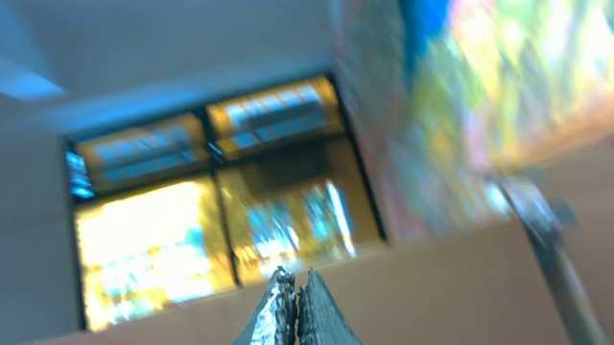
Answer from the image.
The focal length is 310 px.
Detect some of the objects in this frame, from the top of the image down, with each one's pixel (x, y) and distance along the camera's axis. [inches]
1. colorful painting: [437, 94], 43.6 in
2. black framed window: [199, 201], 111.0 in

